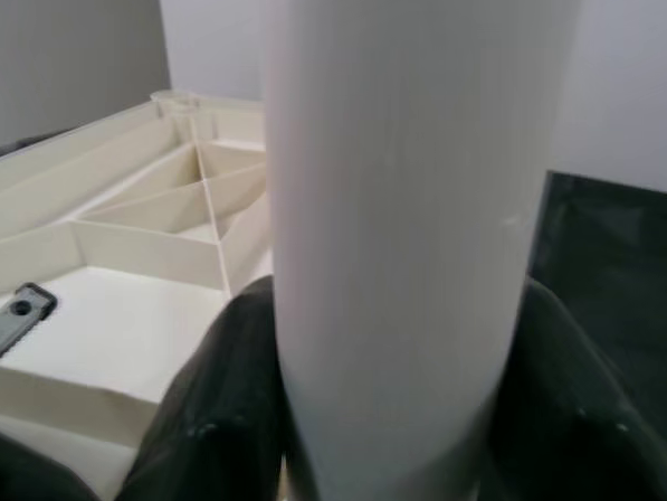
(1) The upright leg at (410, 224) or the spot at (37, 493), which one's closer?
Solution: the upright leg at (410, 224)
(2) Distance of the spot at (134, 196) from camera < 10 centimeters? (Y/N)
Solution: N
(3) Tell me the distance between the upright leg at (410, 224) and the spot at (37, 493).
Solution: 11.4 centimeters
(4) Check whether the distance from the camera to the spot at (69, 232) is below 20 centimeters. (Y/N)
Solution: N
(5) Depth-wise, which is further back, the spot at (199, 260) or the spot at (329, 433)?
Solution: the spot at (199, 260)
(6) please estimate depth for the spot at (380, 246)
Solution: 5.3 centimeters
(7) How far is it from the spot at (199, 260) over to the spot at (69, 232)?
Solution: 8.2 centimeters
